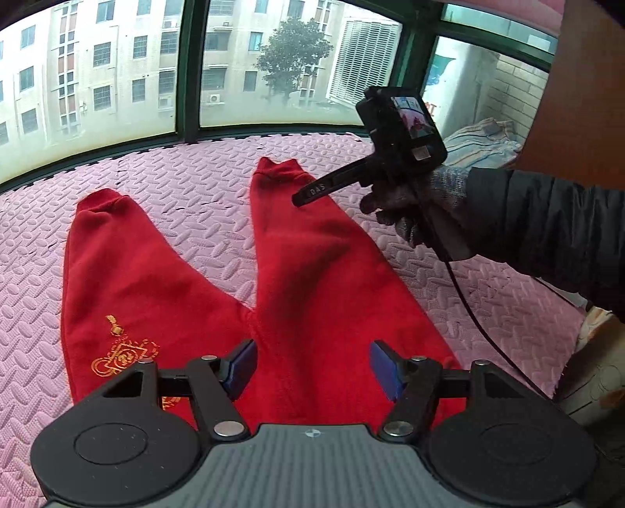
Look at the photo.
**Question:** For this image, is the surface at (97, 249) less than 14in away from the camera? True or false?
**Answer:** true

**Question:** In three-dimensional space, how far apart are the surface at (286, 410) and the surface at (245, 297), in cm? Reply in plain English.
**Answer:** The actual distance between the surface at (286, 410) and the surface at (245, 297) is close to 12.7cm.

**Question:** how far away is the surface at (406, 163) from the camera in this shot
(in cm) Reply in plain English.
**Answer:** The estimated depth of the surface at (406, 163) from the camera is 22.8cm.

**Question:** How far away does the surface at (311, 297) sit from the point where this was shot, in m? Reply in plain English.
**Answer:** The camera sees the surface at (311, 297) at a depth of 0.259m.

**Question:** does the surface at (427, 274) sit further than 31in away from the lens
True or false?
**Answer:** false

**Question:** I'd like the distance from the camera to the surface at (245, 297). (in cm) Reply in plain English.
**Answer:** The range from the camera to the surface at (245, 297) is 26.8cm.

